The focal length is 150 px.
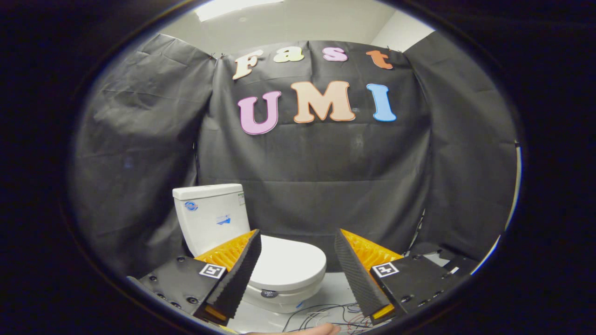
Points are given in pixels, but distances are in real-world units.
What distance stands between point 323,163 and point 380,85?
27.62 inches

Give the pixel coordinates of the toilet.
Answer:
[287,263]

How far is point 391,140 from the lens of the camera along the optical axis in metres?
0.76

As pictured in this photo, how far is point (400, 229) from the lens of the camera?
0.77 m

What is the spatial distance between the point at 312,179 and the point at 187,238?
2.377 feet

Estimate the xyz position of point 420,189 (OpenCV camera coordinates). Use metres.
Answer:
(0.775, 0.120, 0.772)

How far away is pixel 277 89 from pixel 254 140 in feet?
1.30

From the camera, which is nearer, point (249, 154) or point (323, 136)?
point (323, 136)

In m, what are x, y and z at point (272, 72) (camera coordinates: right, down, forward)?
(-0.198, -0.778, 0.790)

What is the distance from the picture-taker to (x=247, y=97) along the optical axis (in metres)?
0.85

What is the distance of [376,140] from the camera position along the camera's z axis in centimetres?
77.4

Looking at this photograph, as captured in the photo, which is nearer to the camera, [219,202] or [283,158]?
[219,202]

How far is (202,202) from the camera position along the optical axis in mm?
502

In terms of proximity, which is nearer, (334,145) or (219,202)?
(219,202)

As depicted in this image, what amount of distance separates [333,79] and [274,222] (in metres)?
1.06

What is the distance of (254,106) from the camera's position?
33.37 inches

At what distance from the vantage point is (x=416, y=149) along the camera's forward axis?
0.77 metres

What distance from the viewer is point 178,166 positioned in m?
0.72
